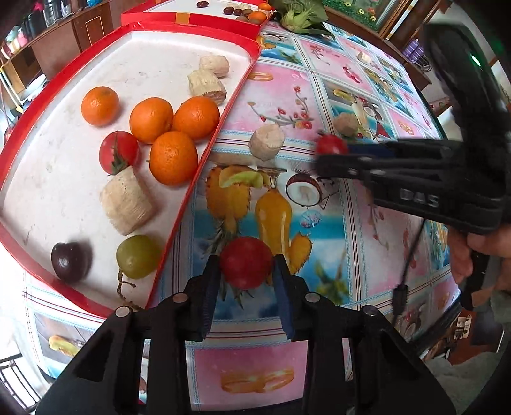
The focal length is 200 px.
Input: With only leftward moves allowed in the camera's view, which of the green fruit at <139, 254> or the round red fruit at <329, 143> should be moved to close the gap between them?
Output: the round red fruit
Input: If depth keying removed only the more distant of the round red fruit at <329, 143> and the green fruit at <139, 254>, would the green fruit at <139, 254> stay in the picture?
Output: yes
Input: To keep a tool well away from the green fruit at <139, 254>, on which side of the red tomato at <245, 258> should it wait, left or right in the image?
Output: right
Input: If the green fruit at <139, 254> were put where the round red fruit at <329, 143> is and the round red fruit at <329, 143> where the green fruit at <139, 254> is, would the round red fruit at <329, 143> be moving away from the camera?
Output: no
Input: After img = np.fliplr(img), which side of the red tomato at <245, 258> is the round red fruit at <329, 143> on, left or right?
Output: left
